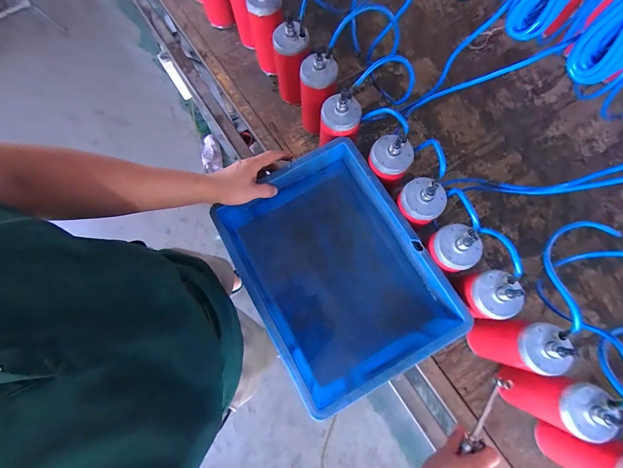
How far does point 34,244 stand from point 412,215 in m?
0.47

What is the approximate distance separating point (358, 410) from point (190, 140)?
5.058 feet

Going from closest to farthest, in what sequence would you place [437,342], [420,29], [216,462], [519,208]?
[437,342] → [519,208] → [420,29] → [216,462]

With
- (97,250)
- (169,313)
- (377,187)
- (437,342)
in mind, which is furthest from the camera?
(377,187)

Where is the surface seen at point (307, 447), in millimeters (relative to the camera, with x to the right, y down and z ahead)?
(-15, 884, 1201)

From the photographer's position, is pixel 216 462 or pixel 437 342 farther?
pixel 216 462

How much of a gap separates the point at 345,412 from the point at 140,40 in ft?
7.01

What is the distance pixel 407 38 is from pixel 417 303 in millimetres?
677

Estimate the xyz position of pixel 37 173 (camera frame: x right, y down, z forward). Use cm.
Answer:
(-33.8, -7.5, 35.6)

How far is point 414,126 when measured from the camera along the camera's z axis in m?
0.69

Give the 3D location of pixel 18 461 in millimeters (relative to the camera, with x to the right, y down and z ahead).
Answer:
(-155, 120, 153)

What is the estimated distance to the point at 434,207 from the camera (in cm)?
47.9

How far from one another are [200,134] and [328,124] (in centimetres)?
123.5

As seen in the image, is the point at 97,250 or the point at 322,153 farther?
the point at 322,153

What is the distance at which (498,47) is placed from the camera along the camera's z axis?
0.74 meters

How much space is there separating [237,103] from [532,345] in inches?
30.35

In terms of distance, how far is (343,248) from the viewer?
23.36 inches

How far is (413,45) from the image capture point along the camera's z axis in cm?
76.7

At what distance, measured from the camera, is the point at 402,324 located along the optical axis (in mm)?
573

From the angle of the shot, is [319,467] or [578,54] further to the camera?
[319,467]

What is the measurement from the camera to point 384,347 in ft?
1.86

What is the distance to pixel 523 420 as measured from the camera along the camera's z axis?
556 mm

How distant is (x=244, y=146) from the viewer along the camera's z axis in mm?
766
